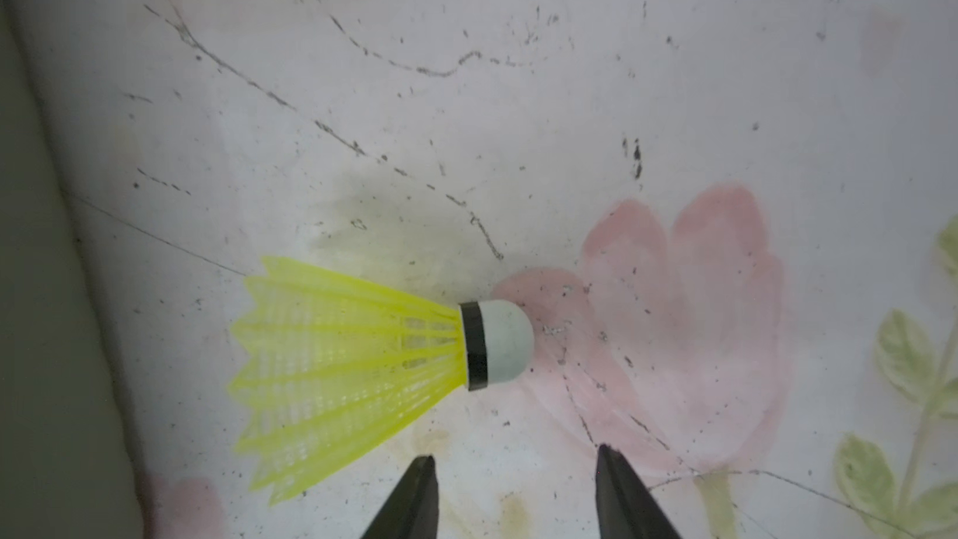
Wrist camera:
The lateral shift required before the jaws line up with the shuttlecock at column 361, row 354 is 0.056 meters left.
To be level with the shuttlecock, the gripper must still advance 0.049 meters.
